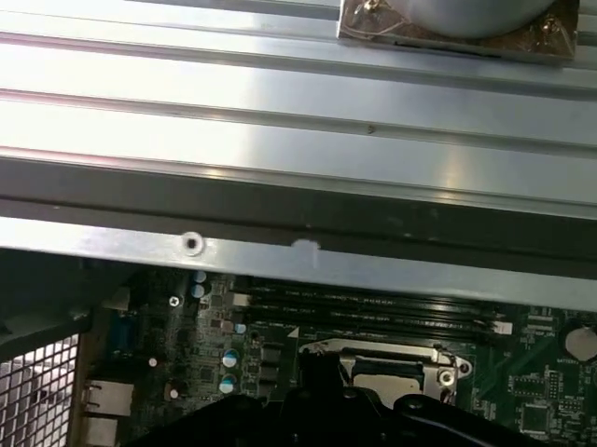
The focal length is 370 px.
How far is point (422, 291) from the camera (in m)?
0.074
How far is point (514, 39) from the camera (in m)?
0.244
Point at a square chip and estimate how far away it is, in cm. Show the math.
Location: (535, 414)
Opposite edges: (522, 418), (548, 420)
Span in the image = sqrt((548 - 522)**2 + (420 - 418)**2) = 26 px
Actual span ~ 1.5 cm
Distance from the camera = focal length * actual span / span in the image = 370 * 1.5 / 26 = 21.3 cm
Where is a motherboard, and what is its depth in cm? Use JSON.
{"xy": [210, 337], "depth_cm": 22.1}
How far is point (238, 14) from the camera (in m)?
0.256
